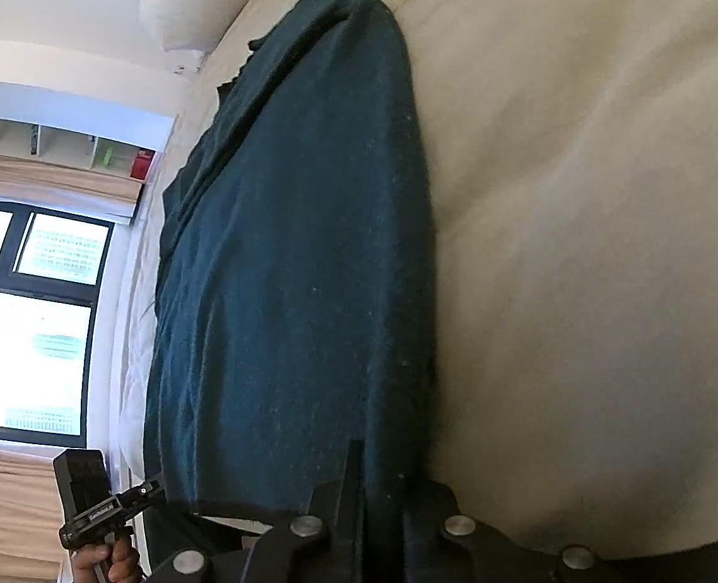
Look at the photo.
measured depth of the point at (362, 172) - 0.17 metres
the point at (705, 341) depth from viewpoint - 0.06 metres
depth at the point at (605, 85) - 0.09 metres
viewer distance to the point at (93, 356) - 1.98 metres
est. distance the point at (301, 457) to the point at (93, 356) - 2.46 metres
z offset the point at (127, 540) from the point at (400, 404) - 0.20 metres
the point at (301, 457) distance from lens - 0.16 metres
